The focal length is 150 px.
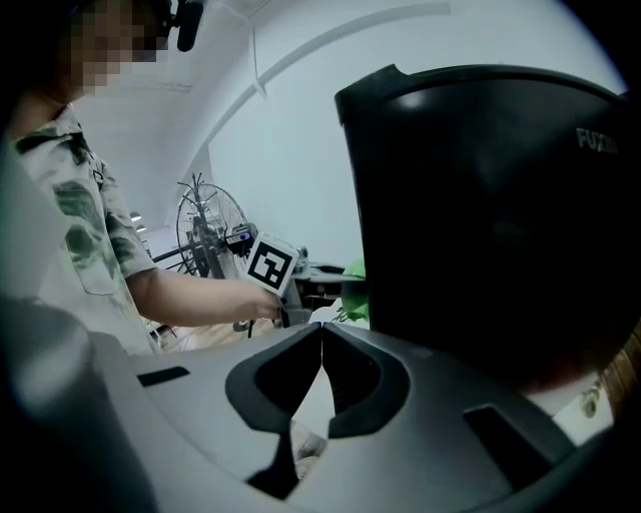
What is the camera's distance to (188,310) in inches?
8.23

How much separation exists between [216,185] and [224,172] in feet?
0.851

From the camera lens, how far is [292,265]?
196 millimetres

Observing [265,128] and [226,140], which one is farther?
[226,140]

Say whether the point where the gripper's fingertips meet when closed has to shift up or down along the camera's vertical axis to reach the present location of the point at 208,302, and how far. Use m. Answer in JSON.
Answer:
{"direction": "down", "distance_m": 0.033}

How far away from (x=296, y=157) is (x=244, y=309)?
0.814 metres

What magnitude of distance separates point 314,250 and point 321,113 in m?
0.754

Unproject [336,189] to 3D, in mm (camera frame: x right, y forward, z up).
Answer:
(60, 712, 311)

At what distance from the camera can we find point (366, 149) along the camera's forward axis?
10.2 cm

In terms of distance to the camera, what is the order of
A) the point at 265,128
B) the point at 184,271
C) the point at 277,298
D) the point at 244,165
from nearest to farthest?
the point at 277,298 < the point at 265,128 < the point at 244,165 < the point at 184,271

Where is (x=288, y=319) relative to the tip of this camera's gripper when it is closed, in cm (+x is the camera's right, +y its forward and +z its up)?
(-4.9, 12.1, -5.3)

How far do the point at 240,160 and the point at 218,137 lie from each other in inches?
21.19

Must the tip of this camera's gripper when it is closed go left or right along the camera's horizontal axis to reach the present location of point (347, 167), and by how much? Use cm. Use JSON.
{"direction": "right", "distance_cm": 11.5}

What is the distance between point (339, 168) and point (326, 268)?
23.05 inches

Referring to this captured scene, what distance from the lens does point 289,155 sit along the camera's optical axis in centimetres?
77.0

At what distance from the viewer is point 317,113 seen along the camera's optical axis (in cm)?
60.6

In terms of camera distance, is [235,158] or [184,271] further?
[184,271]

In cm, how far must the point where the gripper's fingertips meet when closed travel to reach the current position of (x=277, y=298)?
11.7

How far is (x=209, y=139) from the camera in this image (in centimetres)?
117.1

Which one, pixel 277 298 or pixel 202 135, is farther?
pixel 202 135

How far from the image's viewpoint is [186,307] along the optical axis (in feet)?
0.682

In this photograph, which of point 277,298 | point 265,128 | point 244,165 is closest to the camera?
point 277,298

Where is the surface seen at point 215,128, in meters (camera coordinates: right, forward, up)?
(-1.050, 1.033, 1.209)

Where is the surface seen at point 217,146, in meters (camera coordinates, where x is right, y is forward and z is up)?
(-1.043, 1.127, 1.046)

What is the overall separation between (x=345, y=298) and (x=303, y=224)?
2.309ft

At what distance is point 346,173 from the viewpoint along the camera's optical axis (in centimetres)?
65.9

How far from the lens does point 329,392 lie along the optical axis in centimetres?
27.3
